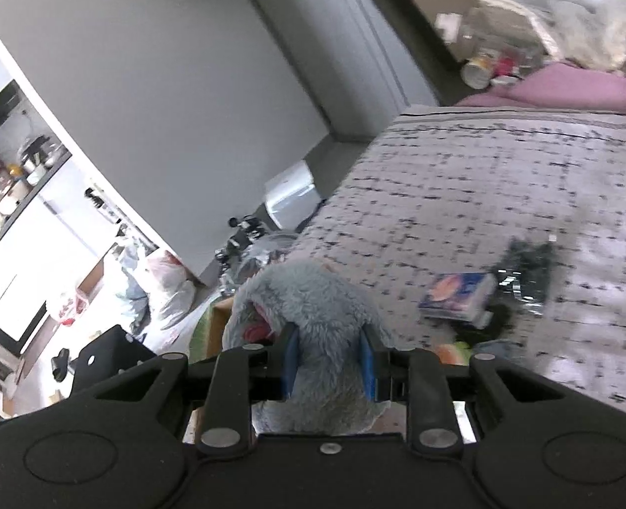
**Question:** Tell me the distance from the viewpoint to point (413, 183). Roughly is fine. Spell it out.
**Answer:** five hundred twenty-five millimetres

**Question:** In terms of depth, which comes first from the camera: point (286, 201) or point (313, 381)?
**Answer:** point (313, 381)

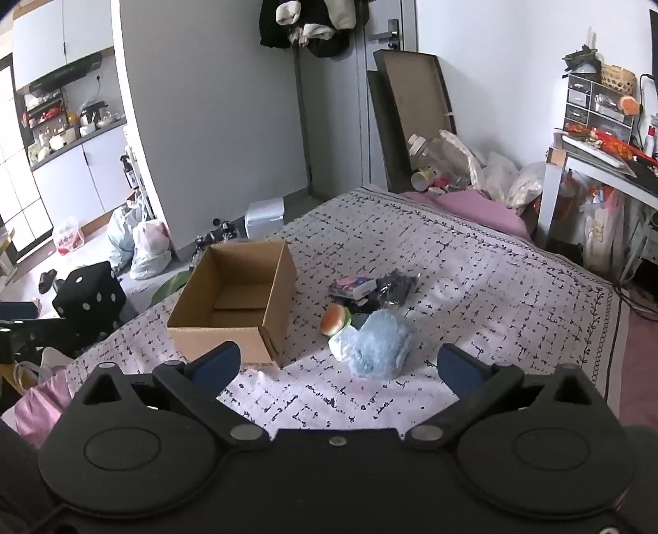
**Question:** Tell me the distance from the viewpoint to point (499, 62). Roughly is fine. Spell it out.
**Answer:** seven hundred eighty millimetres

**Question:** In terms of depth, which comes first from the camera: point (492, 337) or point (292, 84)?
**Answer:** point (492, 337)

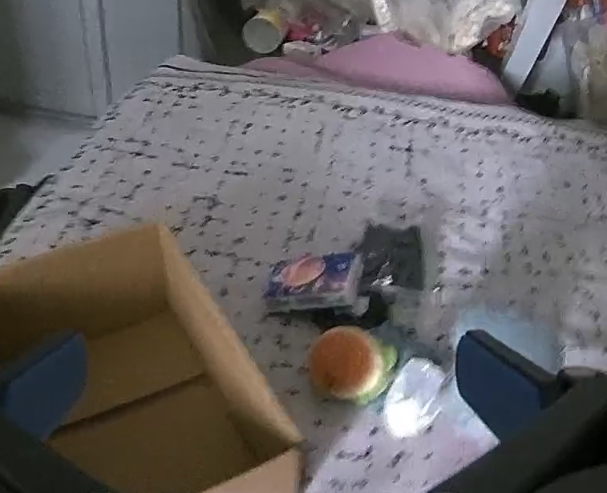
**Question:** Tell me the distance from the viewpoint to point (402, 380). Roughly is fine. Spell it out.
**Answer:** three hundred seventy-nine millimetres

**Question:** In terms of depth, which comes first from the camera: point (105, 38) or point (111, 168)?
**Answer:** point (111, 168)

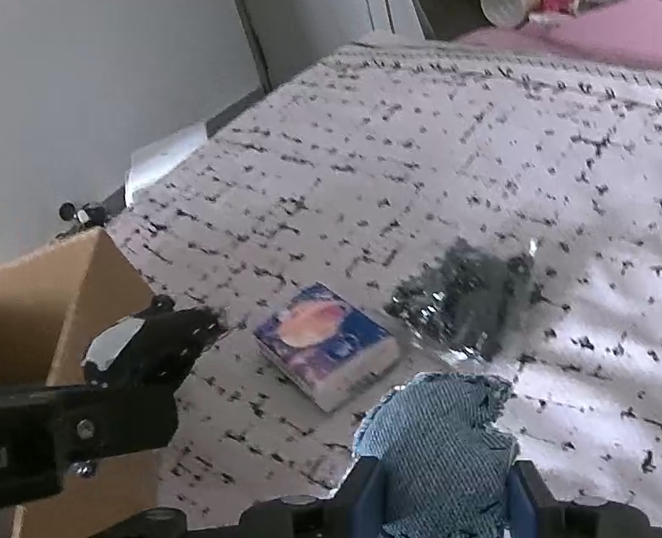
**Question:** Tell me the distance from the viewpoint to point (111, 4). Roughly is fine. Spell it out.
**Answer:** one thousand three hundred fifty millimetres

**Question:** In terms of depth, which comes first from the camera: point (476, 34) or point (499, 332)?
**Answer:** point (499, 332)

